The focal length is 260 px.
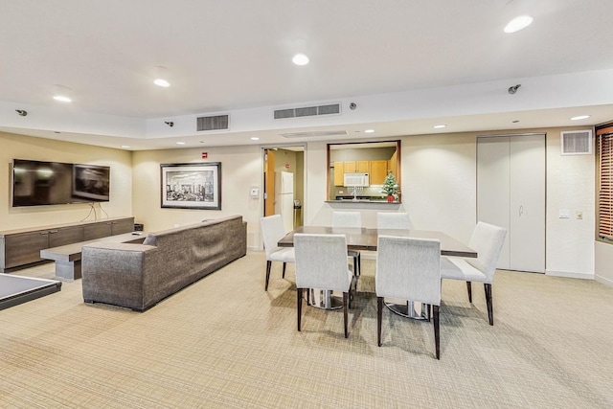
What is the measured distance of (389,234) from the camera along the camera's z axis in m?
3.18

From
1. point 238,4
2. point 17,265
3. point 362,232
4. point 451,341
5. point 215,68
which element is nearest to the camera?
point 238,4

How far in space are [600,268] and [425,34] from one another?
4.28 m

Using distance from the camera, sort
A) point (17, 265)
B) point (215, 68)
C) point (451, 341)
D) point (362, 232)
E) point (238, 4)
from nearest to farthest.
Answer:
1. point (238, 4)
2. point (451, 341)
3. point (215, 68)
4. point (362, 232)
5. point (17, 265)

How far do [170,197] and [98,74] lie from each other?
11.6ft

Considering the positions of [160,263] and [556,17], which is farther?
[160,263]

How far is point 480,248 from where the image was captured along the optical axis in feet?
9.31

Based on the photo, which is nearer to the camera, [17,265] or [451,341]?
[451,341]

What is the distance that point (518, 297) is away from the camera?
3.24 meters

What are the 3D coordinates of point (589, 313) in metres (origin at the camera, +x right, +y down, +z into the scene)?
(3.01, 1.16, 2.81)

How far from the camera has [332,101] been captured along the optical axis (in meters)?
3.71

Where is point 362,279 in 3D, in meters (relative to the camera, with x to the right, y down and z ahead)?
(0.82, 1.10, 3.88)

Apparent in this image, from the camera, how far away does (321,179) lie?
202 inches

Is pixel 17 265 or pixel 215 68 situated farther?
pixel 17 265

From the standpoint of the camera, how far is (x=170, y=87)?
10.7 ft

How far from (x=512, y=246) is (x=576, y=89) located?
2404 millimetres

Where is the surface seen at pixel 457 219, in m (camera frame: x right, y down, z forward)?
(2.55, 0.26, 4.47)

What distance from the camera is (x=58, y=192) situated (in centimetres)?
489

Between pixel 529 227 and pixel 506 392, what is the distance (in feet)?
11.0

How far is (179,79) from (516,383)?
13.5 ft

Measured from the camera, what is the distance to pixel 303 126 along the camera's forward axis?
155 inches

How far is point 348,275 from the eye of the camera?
7.79 feet

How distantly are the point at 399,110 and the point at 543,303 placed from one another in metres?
2.85
